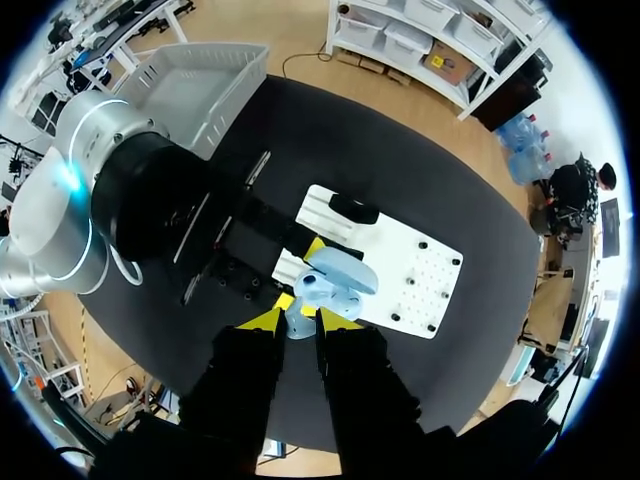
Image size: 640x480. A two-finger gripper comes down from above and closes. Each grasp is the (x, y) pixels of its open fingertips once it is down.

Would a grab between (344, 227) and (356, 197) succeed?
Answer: Yes

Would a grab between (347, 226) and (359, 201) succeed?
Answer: Yes

